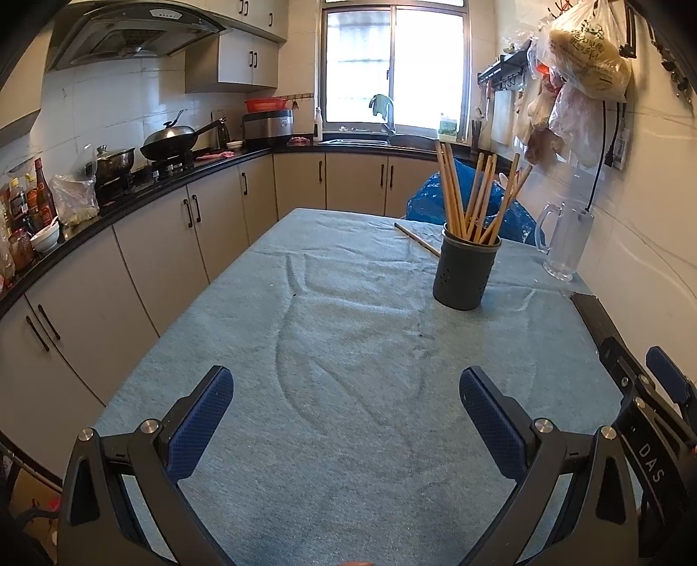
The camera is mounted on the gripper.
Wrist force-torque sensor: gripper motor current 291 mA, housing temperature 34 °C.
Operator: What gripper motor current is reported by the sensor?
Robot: The reported gripper motor current is 291 mA.
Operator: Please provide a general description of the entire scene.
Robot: A table covered with a light blue cloth stands in a kitchen, bearing a dark container of wooden sticks, with one more stick lying beside it and a clear mug near the wall. Pale cabinets with a dark countertop run along the left and back, where there are a stove with cookware, a range hood, and a sink beneath a bright window. Plastic bags hang on the right-hand wall, and dark gripper parts with blue pads are visible in the foreground.
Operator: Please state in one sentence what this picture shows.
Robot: The picture shows a kitchen in which a cloth-covered table holds a dark cup of wooden sticks, with gripper jaws visible in the foreground.
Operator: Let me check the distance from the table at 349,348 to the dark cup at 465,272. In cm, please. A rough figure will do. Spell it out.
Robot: Seventeen centimetres
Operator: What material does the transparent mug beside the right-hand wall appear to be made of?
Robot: Clear glass or plastic
